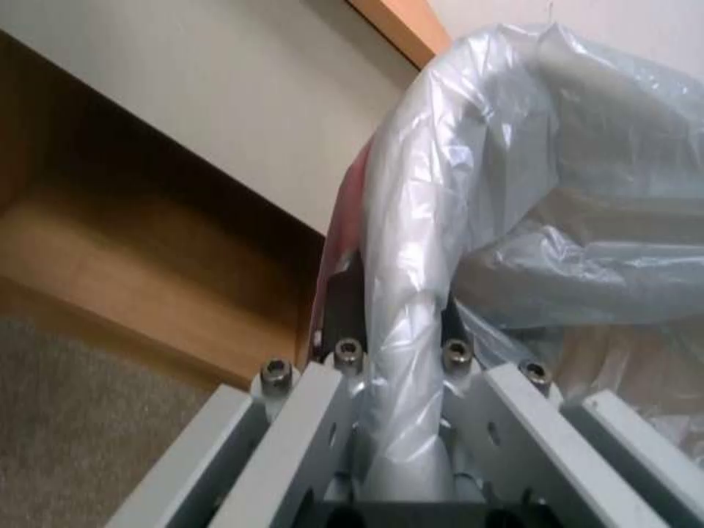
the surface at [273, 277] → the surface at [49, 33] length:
388 mm
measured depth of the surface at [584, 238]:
166 mm
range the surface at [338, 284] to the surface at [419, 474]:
54 mm
